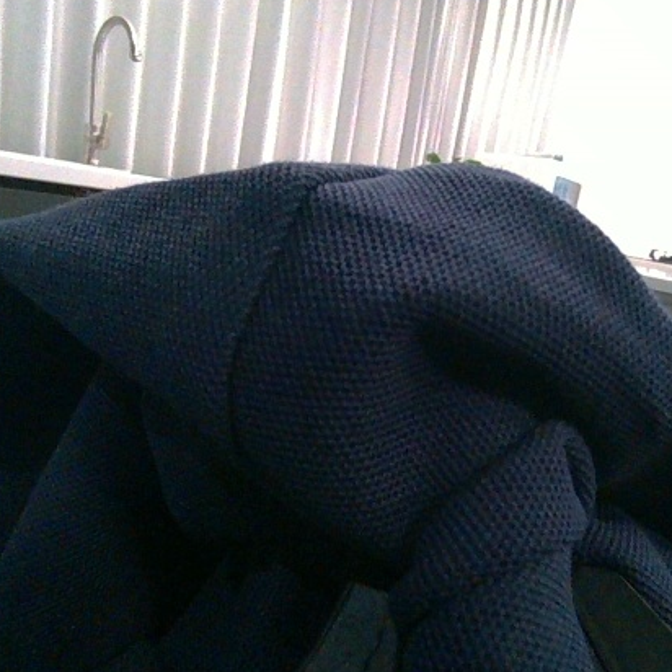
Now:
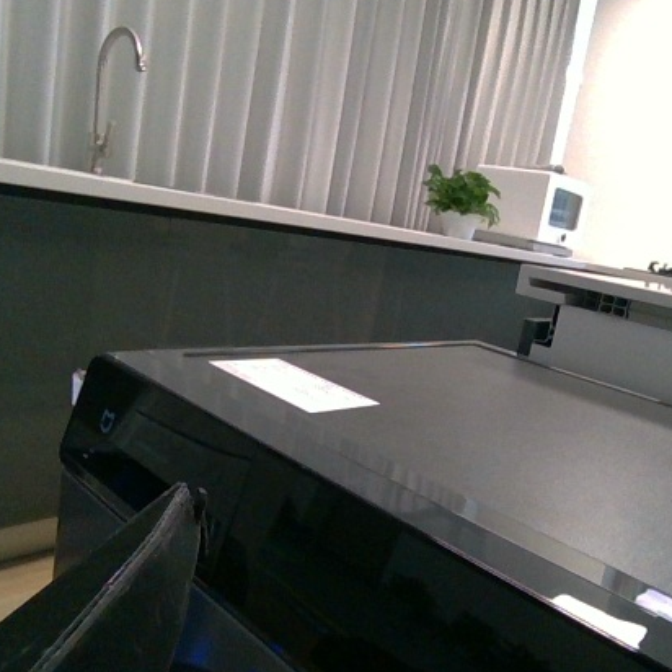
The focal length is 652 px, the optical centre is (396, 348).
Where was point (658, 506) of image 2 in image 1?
hidden
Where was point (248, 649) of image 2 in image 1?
moved
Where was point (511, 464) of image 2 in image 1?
hidden
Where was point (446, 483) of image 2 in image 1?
hidden
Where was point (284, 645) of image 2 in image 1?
moved
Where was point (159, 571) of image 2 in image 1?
on the gripper
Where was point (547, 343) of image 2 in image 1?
hidden
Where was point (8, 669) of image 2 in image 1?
on the gripper
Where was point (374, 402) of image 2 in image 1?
hidden
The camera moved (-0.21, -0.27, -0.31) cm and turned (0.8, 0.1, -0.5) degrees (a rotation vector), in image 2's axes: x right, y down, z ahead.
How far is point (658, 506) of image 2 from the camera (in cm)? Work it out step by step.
Same point in image 1: hidden, so can't triangulate
Depth ≈ 43.1 cm
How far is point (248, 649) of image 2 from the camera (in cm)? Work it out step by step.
Same point in image 1: it moved, so can't triangulate
Depth ≈ 35.9 cm
